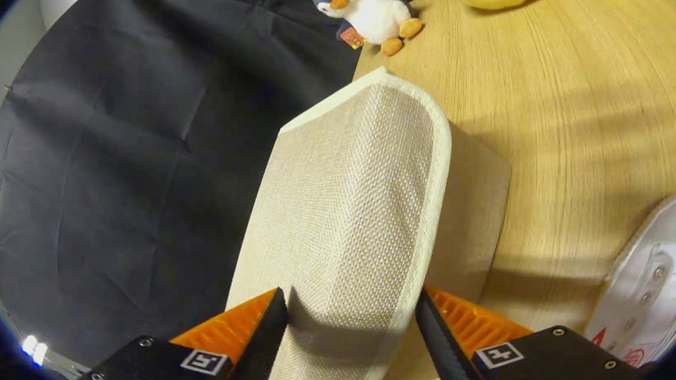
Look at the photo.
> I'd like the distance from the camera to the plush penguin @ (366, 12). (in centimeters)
40.9 centimetres.
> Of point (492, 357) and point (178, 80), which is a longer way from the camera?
Point (178, 80).
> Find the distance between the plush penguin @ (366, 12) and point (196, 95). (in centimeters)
64.9 centimetres.
